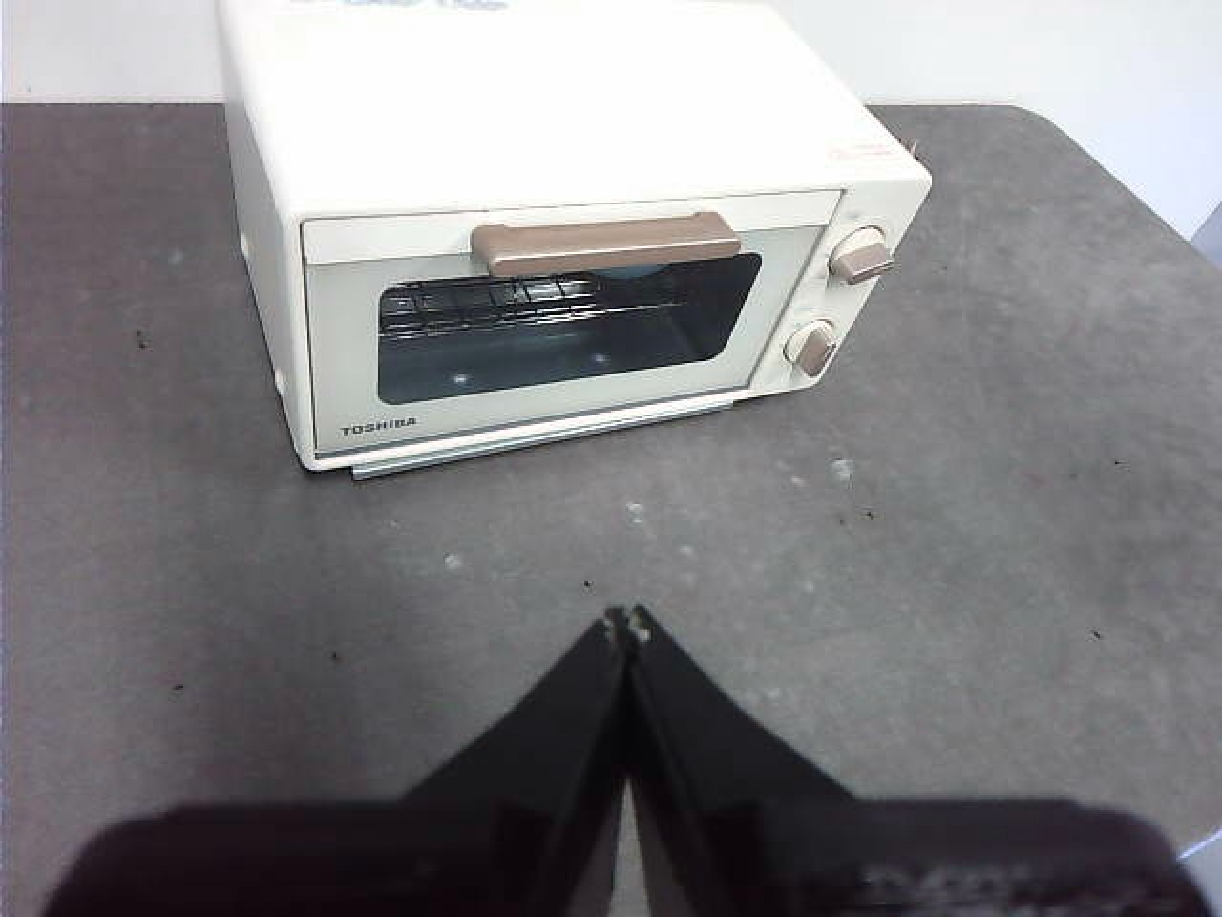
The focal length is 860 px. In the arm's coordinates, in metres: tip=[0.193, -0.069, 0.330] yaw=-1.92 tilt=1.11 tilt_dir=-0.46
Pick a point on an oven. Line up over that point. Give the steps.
Oven: pixel (573, 232)
Where the gripper would land: below the picture
Error right in the picture ≈ 0.003 m
Error up in the picture ≈ 0.302 m
Picture right, in the arm's axes = (cos(yaw), sin(yaw)) = (cos(-1.92), sin(-1.92)) = (-0.342, -0.940)
Picture up, in the arm's axes = (-sin(yaw), cos(yaw)) = (0.940, -0.342)
Move = error right × picture right + error up × picture up = 0.003 × (-0.342, -0.940) + 0.302 × (0.940, -0.342) = (0.283, -0.106) m
New position = tip + move = (0.193, -0.069) + (0.283, -0.106) = (0.476, -0.175) m
Length of the move = √(0.283² + (-0.106)²) = 0.302 m
Lined up already (within 0.02 m)? 0.302 ≥ 0.02, so no
